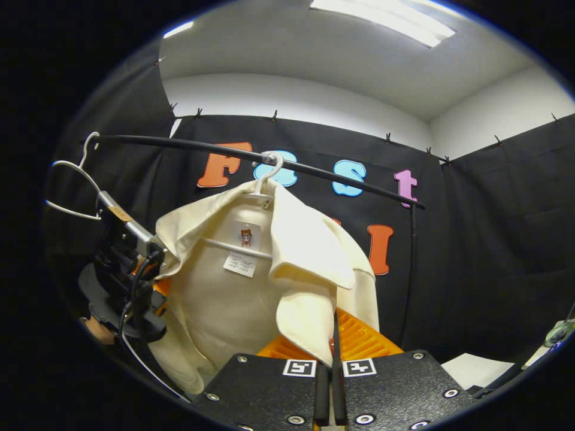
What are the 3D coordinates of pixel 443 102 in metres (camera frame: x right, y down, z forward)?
(2.102, -1.949, 1.580)

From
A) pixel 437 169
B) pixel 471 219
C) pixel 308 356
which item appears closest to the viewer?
pixel 308 356

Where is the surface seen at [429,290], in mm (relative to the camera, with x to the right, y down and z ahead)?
(864, 540, 868)

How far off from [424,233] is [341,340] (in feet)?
4.03

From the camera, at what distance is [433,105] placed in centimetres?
173.3

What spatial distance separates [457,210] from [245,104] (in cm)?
232.6

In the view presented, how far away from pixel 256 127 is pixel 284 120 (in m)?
0.20

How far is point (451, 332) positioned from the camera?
62.8cm

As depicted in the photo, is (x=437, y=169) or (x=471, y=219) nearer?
(x=471, y=219)

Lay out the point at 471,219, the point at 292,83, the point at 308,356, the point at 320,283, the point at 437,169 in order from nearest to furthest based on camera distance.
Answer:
the point at 308,356 → the point at 320,283 → the point at 471,219 → the point at 437,169 → the point at 292,83

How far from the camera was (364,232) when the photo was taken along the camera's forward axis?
0.99 metres

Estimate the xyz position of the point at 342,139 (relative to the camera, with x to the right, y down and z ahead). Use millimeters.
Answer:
(336, -567, 1128)

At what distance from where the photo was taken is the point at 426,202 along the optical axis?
1055mm

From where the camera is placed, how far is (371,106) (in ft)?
6.58

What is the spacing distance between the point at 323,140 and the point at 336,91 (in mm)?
1608

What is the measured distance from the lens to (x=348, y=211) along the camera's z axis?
102.1 cm

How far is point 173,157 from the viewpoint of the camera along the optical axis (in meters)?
0.98

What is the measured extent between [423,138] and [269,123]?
2.27 metres

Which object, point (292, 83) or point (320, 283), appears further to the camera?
point (292, 83)

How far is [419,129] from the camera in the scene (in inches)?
80.67

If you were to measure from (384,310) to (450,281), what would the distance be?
557mm

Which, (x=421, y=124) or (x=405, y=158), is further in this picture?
(x=421, y=124)

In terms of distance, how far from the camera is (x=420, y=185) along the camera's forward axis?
1.09m
